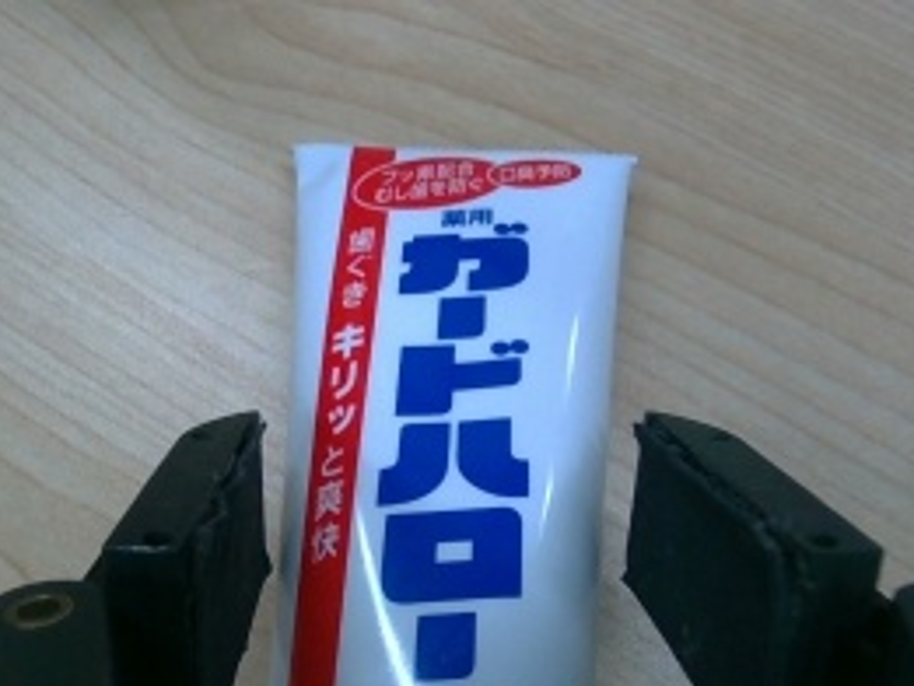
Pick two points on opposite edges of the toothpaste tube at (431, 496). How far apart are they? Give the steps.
Physical size ~ 4.0 cm
Edge pixels: (290, 488), (601, 506)
Size in pixels = sqrt((601 - 290)**2 + (506 - 488)**2) = 312 px
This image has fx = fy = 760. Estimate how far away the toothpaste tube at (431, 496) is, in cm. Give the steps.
Distance from the camera = focal length * physical size / size in pixels = 760 * 4.0 / 312 = 9.7 cm
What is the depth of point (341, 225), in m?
0.124
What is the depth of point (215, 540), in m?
0.075
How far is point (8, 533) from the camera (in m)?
0.129
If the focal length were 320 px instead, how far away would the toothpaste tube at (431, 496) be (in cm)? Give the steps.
Distance from the camera = focal length * physical size / size in pixels = 320 * 4.0 / 312 = 4.1 cm
